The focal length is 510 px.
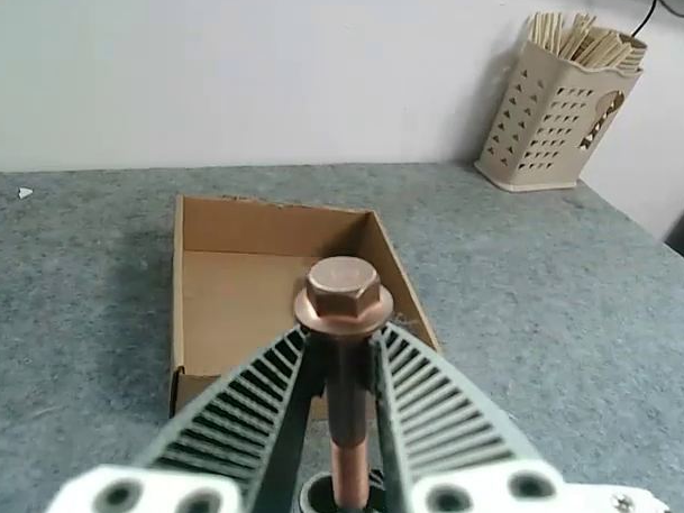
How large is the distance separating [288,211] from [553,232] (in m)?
0.33

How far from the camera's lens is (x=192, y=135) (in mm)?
460

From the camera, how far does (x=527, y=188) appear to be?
0.64m

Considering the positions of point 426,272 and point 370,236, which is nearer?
point 370,236

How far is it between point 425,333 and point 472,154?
402 millimetres

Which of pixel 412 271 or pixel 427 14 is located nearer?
pixel 412 271

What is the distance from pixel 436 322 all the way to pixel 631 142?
606 millimetres

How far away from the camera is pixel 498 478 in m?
0.07

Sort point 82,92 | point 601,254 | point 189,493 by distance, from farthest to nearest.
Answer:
point 601,254
point 82,92
point 189,493

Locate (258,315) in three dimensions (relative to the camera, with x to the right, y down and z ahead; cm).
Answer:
(-5.7, 4.1, 35.1)

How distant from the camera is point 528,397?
359 mm

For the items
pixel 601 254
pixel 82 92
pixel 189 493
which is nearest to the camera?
pixel 189 493

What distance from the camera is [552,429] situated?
0.34 meters

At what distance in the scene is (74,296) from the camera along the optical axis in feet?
1.08

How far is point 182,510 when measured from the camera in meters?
0.07

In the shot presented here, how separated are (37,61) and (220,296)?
0.22 m

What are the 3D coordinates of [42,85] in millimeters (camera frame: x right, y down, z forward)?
(-224, -127, 381)

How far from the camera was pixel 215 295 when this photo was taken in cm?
35.4

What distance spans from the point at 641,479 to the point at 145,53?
0.47 metres

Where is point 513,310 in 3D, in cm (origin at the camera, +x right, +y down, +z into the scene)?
(14.8, 4.6, 43.5)

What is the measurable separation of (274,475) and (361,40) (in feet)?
1.50

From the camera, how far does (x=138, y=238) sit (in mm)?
386

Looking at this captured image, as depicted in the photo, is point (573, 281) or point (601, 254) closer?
point (573, 281)
